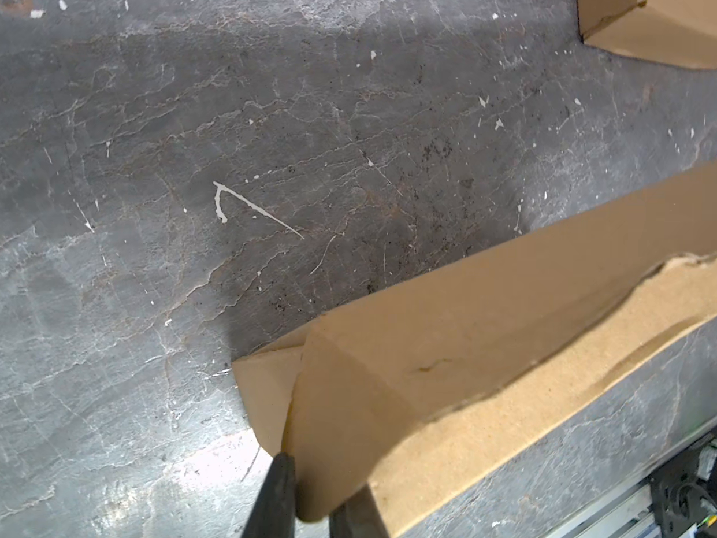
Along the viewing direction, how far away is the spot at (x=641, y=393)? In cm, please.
The depth is 46.2 cm.
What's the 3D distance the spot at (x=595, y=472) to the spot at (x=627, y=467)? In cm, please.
It's about 5.3 cm.
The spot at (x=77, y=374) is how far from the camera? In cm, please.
I'd say 20.3 cm.
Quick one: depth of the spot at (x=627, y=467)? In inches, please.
Looks like 17.8 in.
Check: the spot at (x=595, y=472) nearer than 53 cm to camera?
Yes
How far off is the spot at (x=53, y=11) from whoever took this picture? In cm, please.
19.4 cm.
